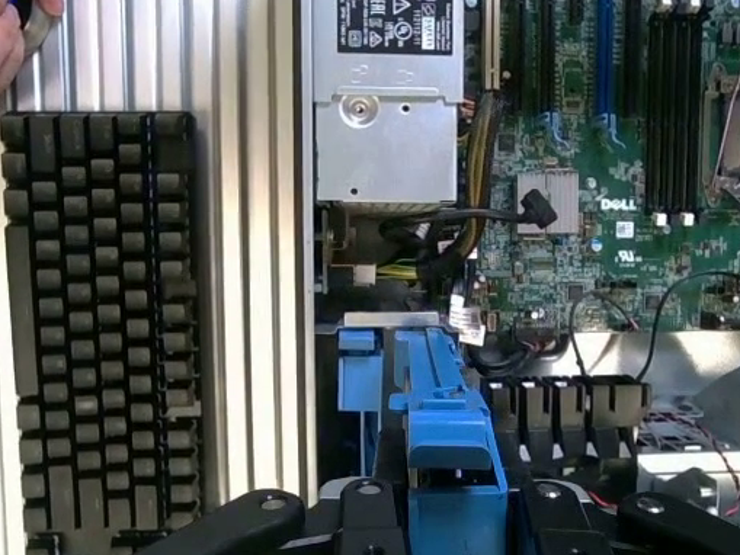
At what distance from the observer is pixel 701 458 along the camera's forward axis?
0.33 meters

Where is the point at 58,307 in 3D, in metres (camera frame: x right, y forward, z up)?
(-0.206, 0.389, -0.020)

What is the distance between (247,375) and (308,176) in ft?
0.72

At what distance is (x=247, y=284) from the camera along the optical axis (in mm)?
424

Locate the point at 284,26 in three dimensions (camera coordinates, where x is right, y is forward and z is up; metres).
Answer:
(-0.062, 0.420, 0.182)

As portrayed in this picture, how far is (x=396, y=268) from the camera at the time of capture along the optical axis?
0.34 meters

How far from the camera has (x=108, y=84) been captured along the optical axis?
0.42 metres

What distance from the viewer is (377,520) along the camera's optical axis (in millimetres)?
93

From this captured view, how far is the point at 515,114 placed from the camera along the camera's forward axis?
1.310 feet

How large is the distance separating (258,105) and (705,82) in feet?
1.07

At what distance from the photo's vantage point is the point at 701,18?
0.39 metres

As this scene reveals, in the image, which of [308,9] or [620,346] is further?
[620,346]

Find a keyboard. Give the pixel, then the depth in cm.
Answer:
(103, 342), 39.0 cm

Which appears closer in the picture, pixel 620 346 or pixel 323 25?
pixel 323 25

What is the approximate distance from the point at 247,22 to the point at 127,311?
22.1cm

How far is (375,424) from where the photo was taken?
0.30 m

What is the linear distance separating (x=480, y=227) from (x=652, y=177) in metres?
0.17

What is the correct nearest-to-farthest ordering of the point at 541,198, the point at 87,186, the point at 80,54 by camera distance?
1. the point at 541,198
2. the point at 87,186
3. the point at 80,54

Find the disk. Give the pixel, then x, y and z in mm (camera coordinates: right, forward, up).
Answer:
(454, 435), at (18, 119, -33)
